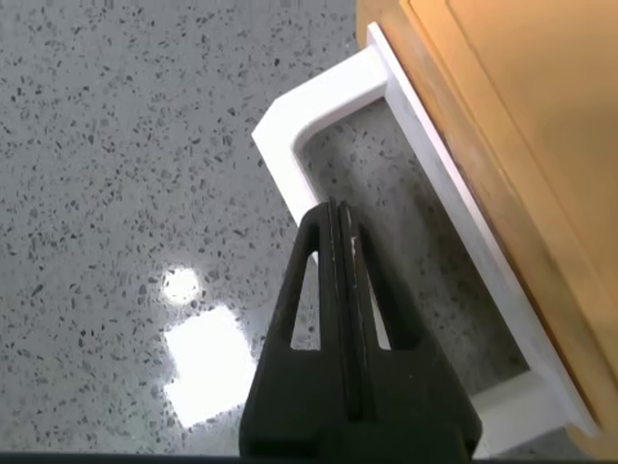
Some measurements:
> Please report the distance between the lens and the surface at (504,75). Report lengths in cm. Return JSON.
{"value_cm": 11.5}
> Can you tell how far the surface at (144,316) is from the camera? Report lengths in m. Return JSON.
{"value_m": 0.199}
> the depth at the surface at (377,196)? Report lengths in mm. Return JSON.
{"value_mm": 190}
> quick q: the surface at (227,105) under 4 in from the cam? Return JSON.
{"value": false}
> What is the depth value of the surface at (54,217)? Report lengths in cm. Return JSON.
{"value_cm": 20.6}
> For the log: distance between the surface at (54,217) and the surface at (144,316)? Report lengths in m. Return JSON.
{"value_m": 0.068}
